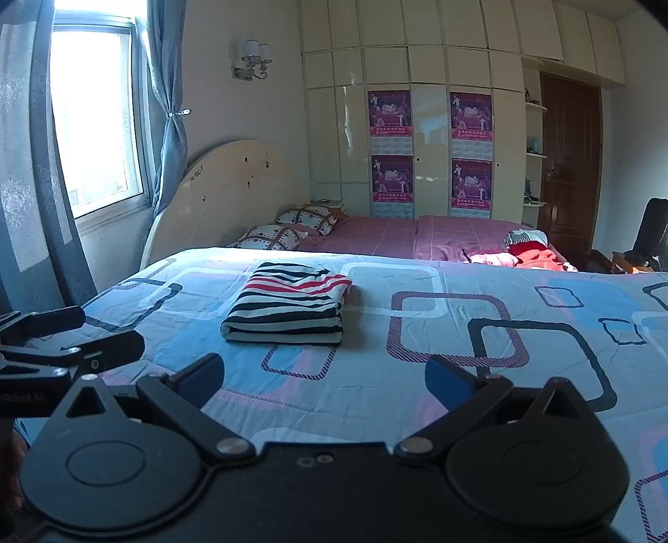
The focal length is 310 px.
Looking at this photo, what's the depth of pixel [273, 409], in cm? Close to 39.9 centimetres.
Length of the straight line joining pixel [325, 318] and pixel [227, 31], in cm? Approximately 206.2 centimetres.
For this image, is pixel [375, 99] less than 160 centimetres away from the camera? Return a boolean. False
